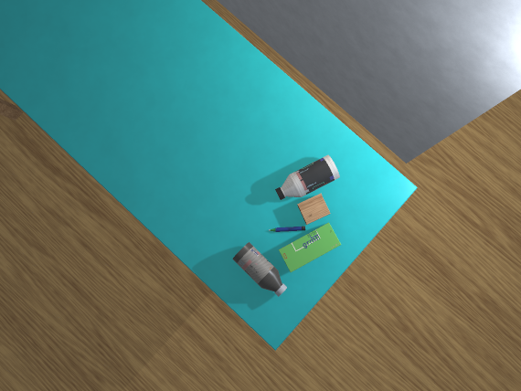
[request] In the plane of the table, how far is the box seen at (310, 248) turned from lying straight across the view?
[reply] 28 degrees.
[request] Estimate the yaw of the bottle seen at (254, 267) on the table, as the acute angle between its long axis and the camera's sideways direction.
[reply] 44 degrees.
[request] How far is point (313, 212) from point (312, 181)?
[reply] 7.6 cm.
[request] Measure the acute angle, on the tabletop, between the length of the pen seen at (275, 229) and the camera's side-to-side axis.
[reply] 3 degrees.
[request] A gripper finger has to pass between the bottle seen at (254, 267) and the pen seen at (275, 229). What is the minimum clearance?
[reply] 5.5 cm.
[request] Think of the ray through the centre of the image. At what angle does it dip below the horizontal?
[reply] 83 degrees.
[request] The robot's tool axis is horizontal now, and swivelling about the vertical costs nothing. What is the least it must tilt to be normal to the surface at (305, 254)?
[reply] 90 degrees.
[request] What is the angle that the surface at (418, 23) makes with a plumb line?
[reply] 0 degrees.
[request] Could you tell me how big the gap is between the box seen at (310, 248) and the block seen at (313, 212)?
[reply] 1.8 cm.
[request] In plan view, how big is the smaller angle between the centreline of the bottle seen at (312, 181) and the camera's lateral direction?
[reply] 27 degrees.
